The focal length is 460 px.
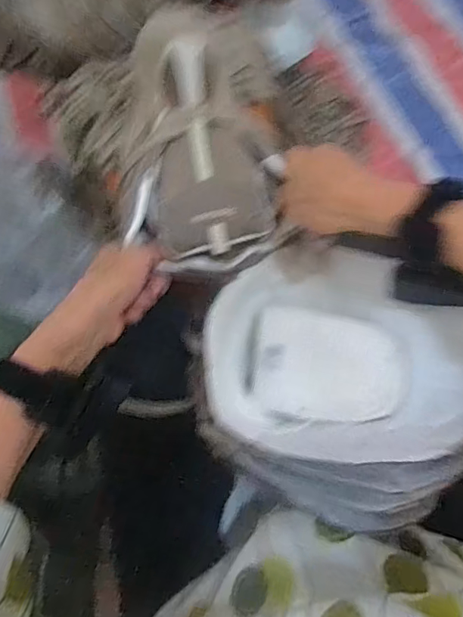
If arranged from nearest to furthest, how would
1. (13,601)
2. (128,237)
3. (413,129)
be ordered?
(13,601) < (128,237) < (413,129)

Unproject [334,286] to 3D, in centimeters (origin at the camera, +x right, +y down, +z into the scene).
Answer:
(9.1, -2.1, 39.0)

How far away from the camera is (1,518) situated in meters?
0.312

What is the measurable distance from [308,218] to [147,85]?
0.662ft

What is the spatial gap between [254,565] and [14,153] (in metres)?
0.816

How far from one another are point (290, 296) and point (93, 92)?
37.5cm

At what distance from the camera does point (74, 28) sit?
53.1 cm

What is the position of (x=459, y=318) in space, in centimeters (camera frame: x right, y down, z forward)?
(16.4, 0.6, 31.4)

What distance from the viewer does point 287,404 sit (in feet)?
1.298

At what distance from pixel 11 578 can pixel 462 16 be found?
1123mm

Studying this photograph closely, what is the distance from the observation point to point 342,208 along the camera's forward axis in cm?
31.5

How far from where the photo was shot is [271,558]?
36.0 centimetres

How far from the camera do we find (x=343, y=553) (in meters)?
0.345

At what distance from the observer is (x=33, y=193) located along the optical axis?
81.8cm

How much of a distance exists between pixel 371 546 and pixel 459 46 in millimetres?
948

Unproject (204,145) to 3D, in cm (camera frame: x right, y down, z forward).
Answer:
(-2.2, -14.2, 38.3)

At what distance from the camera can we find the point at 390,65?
2.831 feet

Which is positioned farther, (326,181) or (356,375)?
(356,375)

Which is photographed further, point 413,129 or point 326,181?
point 413,129

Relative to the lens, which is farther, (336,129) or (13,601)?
(336,129)

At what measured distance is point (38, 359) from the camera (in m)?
0.326

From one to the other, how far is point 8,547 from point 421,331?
0.997ft

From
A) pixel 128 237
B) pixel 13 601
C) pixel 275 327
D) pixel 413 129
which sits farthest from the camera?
pixel 413 129
